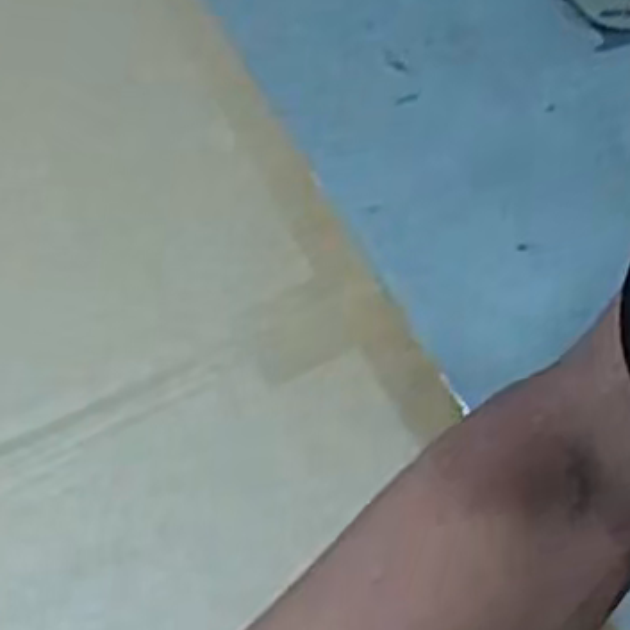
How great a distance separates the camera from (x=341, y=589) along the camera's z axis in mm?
401

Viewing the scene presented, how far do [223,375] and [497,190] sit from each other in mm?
1082

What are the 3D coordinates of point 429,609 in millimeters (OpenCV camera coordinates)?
(35, 90, 391)

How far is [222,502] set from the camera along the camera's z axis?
51.6 cm

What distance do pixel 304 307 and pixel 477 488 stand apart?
176 mm

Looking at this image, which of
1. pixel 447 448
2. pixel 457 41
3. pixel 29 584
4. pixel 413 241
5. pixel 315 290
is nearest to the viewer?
pixel 447 448

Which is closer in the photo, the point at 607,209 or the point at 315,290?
the point at 315,290

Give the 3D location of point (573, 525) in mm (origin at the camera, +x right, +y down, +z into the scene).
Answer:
(86, 69, 416)

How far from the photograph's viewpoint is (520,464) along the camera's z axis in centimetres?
41.5

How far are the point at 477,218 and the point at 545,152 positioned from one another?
15.0cm

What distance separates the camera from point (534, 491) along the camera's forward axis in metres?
0.41

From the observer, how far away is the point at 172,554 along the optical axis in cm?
51.2

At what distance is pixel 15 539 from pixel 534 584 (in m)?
0.22

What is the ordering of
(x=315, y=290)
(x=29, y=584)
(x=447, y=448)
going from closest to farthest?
(x=447, y=448) → (x=29, y=584) → (x=315, y=290)

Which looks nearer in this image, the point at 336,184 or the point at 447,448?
the point at 447,448

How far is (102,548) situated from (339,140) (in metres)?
1.16

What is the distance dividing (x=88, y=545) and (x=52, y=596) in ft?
0.08

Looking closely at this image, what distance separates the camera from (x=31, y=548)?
0.52 metres

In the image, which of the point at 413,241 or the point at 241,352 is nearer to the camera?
the point at 241,352

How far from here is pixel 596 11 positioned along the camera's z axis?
1.68 m

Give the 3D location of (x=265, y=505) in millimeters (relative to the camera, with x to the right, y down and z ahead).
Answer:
(-20, 77, 513)

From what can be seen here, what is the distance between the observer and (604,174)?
5.114 ft

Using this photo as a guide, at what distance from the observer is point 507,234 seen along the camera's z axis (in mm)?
1521
